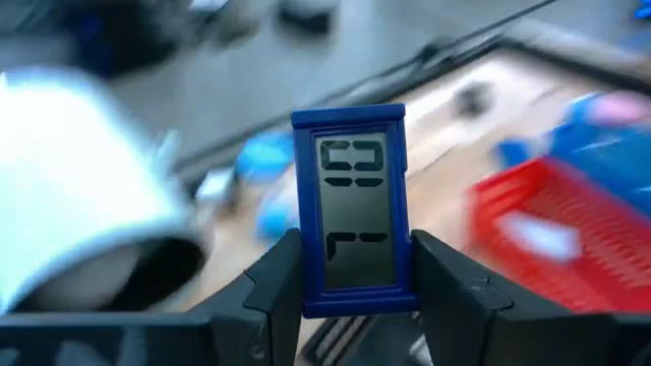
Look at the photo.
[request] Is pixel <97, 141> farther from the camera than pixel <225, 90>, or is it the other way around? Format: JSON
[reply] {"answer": "pixel <225, 90>"}
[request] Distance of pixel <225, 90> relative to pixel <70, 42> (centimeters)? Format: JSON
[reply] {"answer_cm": 101}
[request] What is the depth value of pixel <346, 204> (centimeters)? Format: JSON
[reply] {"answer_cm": 10}
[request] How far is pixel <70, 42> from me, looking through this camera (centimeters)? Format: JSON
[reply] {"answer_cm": 210}
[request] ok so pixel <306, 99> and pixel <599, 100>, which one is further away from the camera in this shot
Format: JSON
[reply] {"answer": "pixel <306, 99>"}
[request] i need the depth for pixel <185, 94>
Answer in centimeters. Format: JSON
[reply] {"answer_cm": 220}
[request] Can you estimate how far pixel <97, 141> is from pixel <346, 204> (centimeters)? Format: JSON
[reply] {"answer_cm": 18}
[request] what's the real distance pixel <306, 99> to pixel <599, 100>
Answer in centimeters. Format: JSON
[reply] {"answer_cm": 192}
